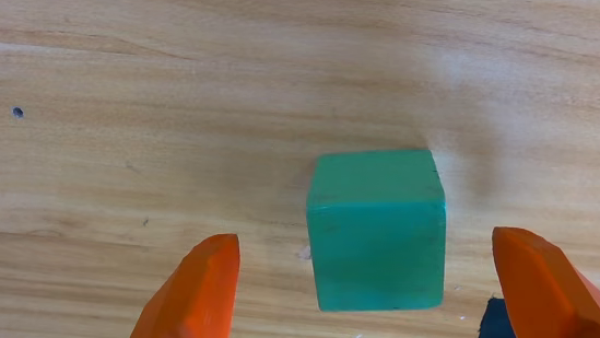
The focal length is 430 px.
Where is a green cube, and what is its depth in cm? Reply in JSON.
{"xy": [376, 202], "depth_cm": 12.2}
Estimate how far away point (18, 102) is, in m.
0.15
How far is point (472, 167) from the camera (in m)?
0.16
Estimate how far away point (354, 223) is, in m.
0.12
